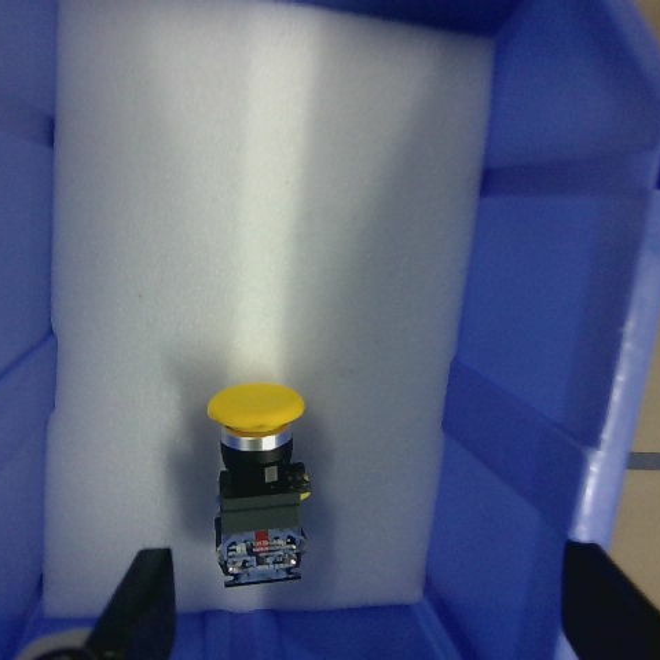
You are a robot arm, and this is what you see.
Q: Is the yellow button leftward or rightward of the gripper?
A: left
Q: Where does the yellow button lie vertically with respect to the gripper's line of approach, according to the wrist camera?
A: up by 1.5 cm
Q: How far is the yellow button from where the picture was taken?
A: 25.5 cm
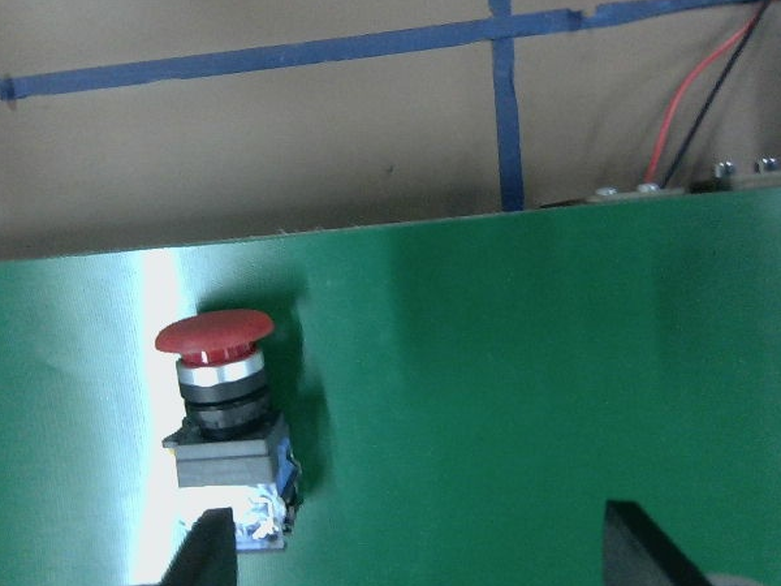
Q: Is the red mushroom-capped push button leftward or rightward of the gripper?
A: left
Q: Where does the red mushroom-capped push button lie vertically with respect to the gripper's line of approach, according to the wrist camera?
A: up by 4.0 cm
Q: How far is the red mushroom-capped push button from where the picture was taken?
A: 20.0 cm
